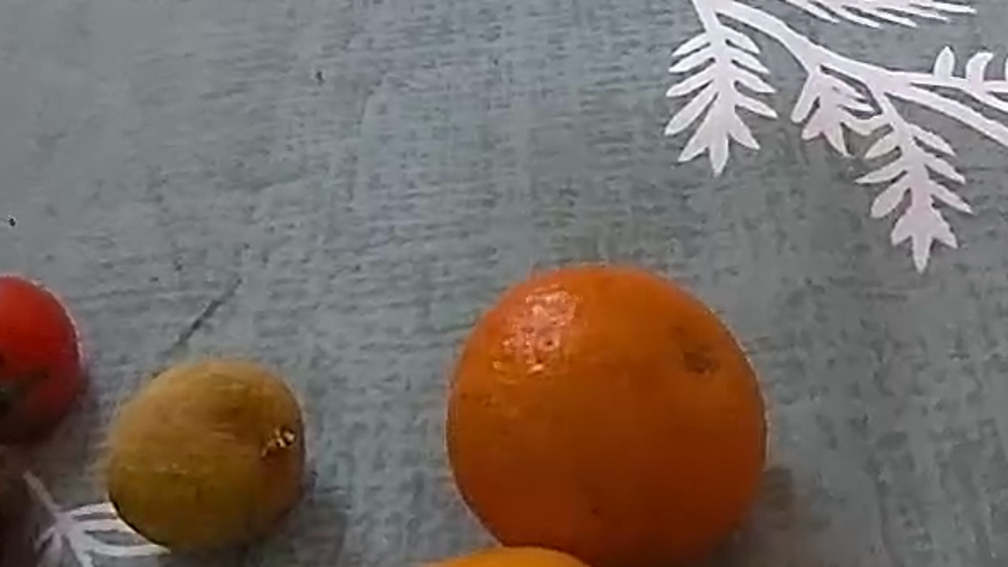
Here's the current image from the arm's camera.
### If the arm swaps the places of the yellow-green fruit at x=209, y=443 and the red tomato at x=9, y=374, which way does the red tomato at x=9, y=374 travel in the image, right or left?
right

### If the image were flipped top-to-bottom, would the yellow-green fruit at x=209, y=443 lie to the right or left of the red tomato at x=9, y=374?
right

